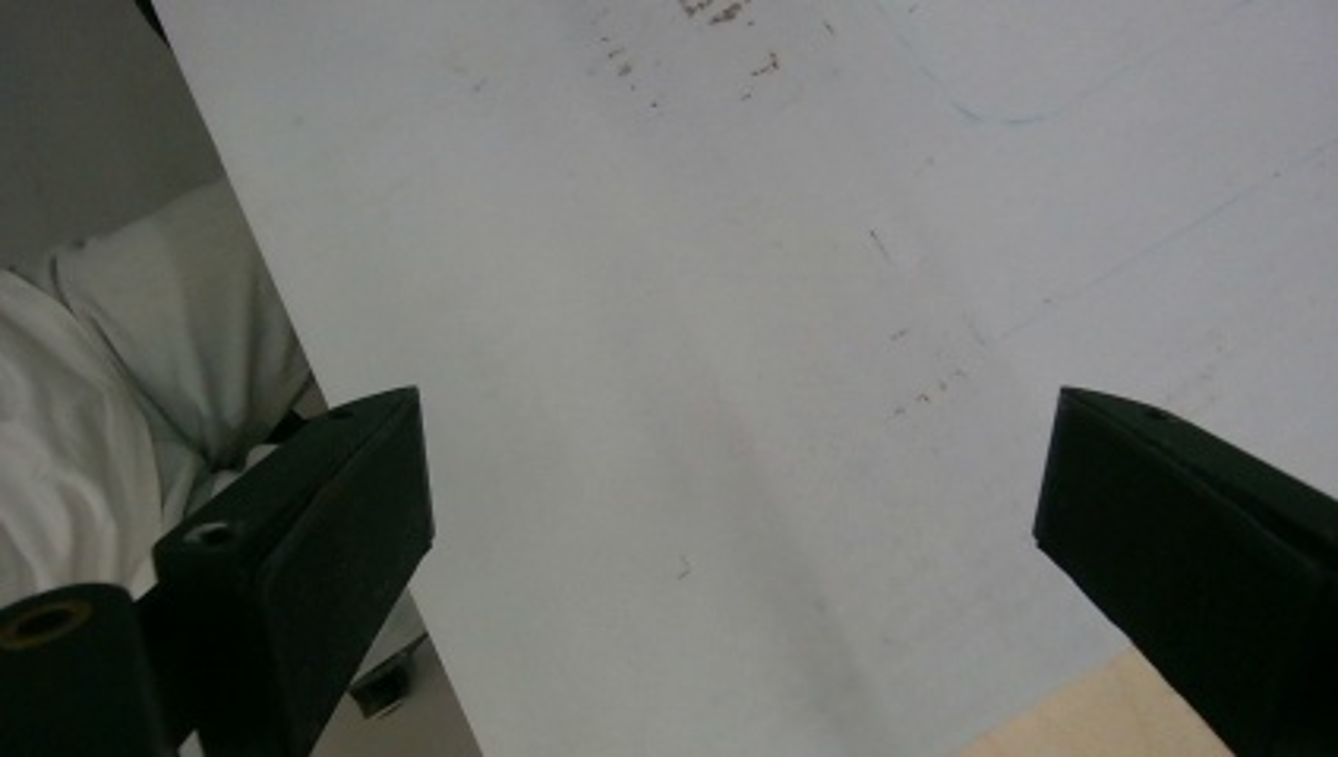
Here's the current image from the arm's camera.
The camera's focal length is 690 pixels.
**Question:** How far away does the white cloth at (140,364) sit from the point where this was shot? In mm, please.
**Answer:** 433

